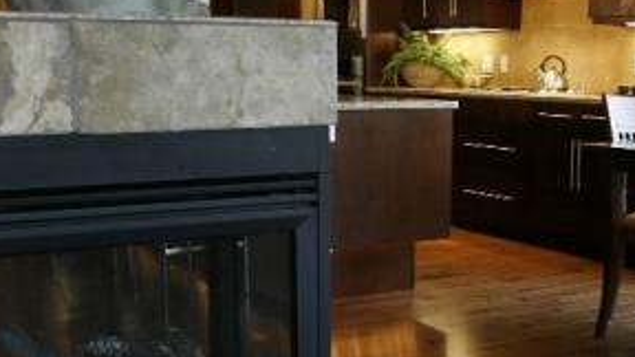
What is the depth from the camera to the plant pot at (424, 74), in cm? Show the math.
Edges: (400, 74), (448, 79)
Physical span across the view ≈ 36.2 cm
Apparent span = √((448 − 400)² + (79 − 74)²) = 48 px
Focal length ≈ 1080 px
Depth = focal length × physical span / apparent span = 1080 × 36.2 / 48 = 814.5 cm
